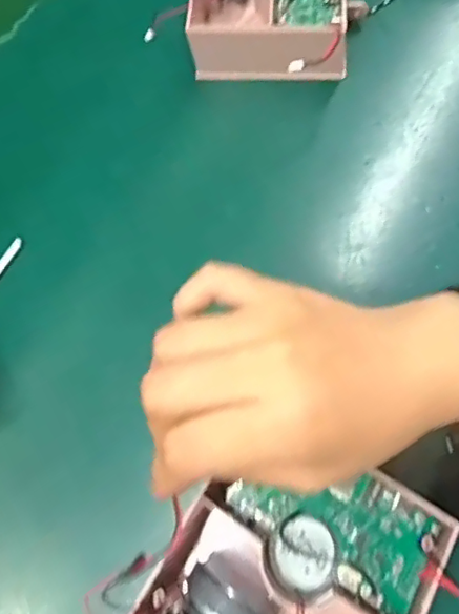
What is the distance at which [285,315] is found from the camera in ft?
0.767

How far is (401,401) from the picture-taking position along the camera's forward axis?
0.231 metres

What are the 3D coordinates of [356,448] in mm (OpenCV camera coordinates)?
(47, 48, 228)

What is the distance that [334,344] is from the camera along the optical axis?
0.235 metres

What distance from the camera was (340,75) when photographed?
367 millimetres

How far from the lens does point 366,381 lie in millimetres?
229

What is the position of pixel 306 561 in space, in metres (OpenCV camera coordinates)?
(0.035, 0.101, 0.279)

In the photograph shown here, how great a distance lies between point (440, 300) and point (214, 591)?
0.148 meters

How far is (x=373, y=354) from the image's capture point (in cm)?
23.7

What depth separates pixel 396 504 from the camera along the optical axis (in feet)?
0.914

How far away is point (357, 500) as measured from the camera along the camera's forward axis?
28.4 cm

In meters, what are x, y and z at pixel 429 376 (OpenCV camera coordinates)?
(0.079, 0.025, 0.237)

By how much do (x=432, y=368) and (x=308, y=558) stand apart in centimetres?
9.9

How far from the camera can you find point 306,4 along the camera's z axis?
34.9 centimetres
